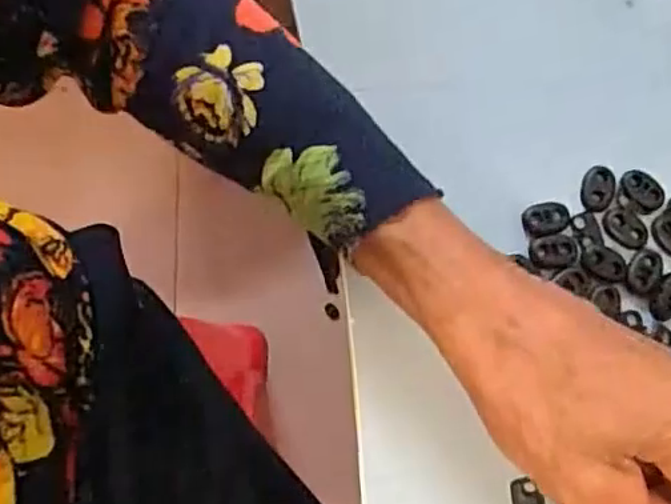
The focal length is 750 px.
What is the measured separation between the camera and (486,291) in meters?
0.239

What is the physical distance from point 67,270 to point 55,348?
5.3 cm

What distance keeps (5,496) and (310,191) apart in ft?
0.602

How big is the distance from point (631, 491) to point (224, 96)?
19.7 cm

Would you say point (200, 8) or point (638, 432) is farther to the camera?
point (200, 8)

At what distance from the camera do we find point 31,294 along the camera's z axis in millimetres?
396

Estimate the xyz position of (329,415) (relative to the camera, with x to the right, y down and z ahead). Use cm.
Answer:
(-0.6, 21.9, 103.2)

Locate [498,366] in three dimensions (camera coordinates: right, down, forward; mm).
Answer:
(51, 35, 232)

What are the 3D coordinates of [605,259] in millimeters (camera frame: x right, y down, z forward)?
(123, 3, 332)

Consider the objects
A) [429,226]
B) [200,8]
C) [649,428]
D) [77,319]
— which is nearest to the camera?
[649,428]

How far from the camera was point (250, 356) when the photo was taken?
97.9 cm

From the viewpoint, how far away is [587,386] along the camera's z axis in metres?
0.226

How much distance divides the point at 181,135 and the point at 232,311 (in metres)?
0.734

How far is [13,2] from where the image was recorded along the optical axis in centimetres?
26.2

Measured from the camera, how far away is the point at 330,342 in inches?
40.29

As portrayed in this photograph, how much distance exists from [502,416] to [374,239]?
2.88 inches

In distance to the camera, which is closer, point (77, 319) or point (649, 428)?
point (649, 428)

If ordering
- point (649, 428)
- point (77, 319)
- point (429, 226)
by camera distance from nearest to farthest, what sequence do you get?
point (649, 428) < point (429, 226) < point (77, 319)

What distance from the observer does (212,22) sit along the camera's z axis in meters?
0.289

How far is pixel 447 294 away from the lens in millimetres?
241

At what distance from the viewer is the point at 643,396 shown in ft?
0.737

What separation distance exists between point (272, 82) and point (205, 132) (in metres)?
0.035
